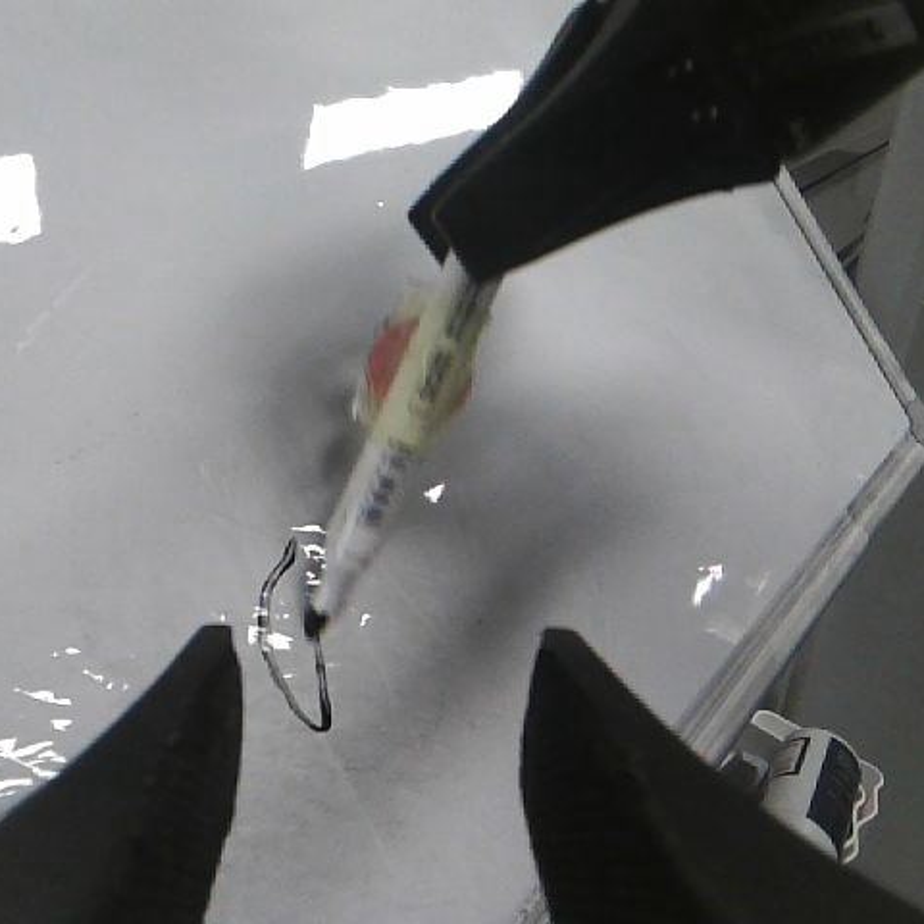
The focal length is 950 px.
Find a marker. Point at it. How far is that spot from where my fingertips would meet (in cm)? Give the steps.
Where the fingertips would meet: pixel (386, 693), depth ≈ 11.6 cm
Marker: pixel (434, 374), depth ≈ 22.6 cm
Forward = object depth − fingertip depth = 22.6 − 11.6 = 11.0 cm
Right of the fingertips ≈ 1.1 cm
Down from the fingertips ≈ -4.5 cm
Straight-line distance = √(forward² + right² + down²) = √(11.0² + 1.1² + (-4.5)²) = 11.9 cm
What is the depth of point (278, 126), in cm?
31.0
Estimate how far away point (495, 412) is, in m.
0.329
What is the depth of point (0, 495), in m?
0.211
